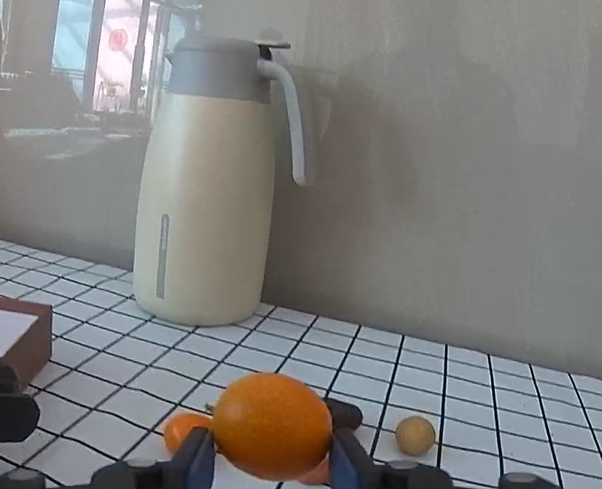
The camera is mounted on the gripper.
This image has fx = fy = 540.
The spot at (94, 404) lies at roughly 35.1 centimeters from the camera.
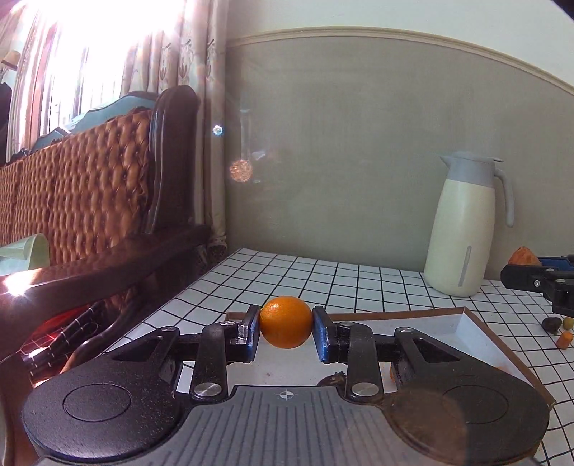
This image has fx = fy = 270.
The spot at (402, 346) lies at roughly 8.3 centimeters from the camera.
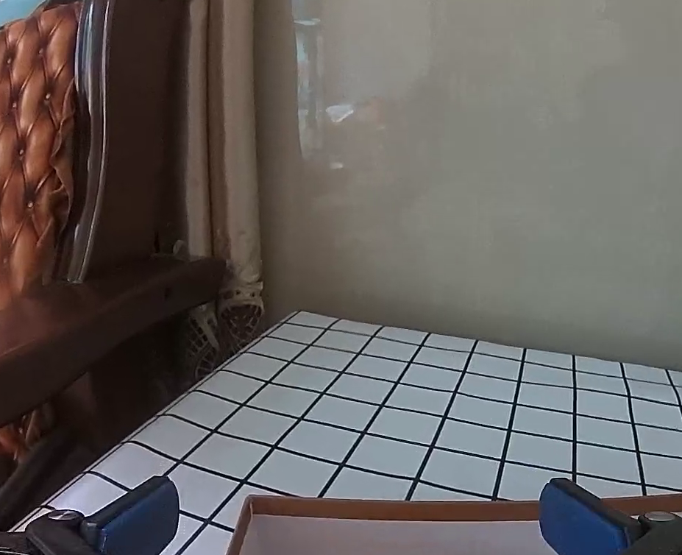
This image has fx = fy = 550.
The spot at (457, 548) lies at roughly 22.0 centimeters from the camera.
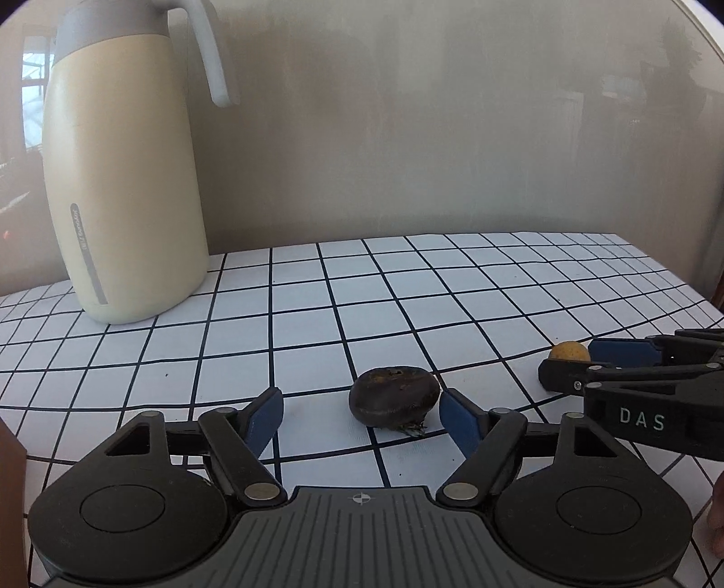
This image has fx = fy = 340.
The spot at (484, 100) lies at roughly 31.3 centimeters from the camera.
